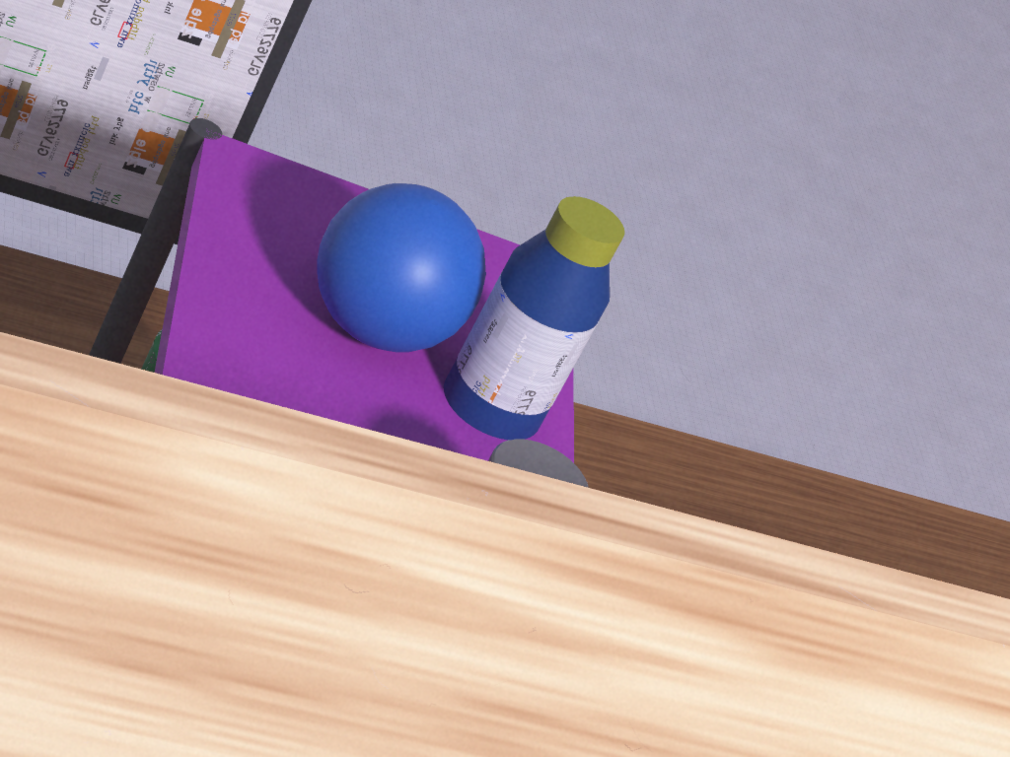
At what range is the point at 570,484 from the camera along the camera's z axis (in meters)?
0.789

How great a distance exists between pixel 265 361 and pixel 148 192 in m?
0.389

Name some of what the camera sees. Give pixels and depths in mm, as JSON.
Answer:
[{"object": "bottle", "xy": [536, 322], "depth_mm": 1260}]

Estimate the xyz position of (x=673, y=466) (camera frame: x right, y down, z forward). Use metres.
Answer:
(0.105, 0.055, 1.912)

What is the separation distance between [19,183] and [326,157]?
1.633 meters

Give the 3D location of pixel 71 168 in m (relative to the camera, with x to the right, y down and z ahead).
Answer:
(-0.230, -0.112, 1.622)

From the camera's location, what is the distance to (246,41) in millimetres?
1582

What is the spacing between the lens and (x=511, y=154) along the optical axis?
3.417 metres

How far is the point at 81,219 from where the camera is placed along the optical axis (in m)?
2.980

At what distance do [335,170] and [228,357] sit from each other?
199.3 centimetres

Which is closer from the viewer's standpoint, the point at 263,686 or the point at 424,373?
the point at 263,686

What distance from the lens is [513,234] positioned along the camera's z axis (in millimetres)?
3289

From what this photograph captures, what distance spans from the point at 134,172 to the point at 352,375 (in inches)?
15.00

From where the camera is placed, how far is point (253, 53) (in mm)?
1587

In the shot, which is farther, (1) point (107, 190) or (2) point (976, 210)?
(2) point (976, 210)

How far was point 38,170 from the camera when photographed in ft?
5.320

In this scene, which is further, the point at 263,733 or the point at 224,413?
the point at 263,733

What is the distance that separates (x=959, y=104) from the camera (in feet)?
13.091
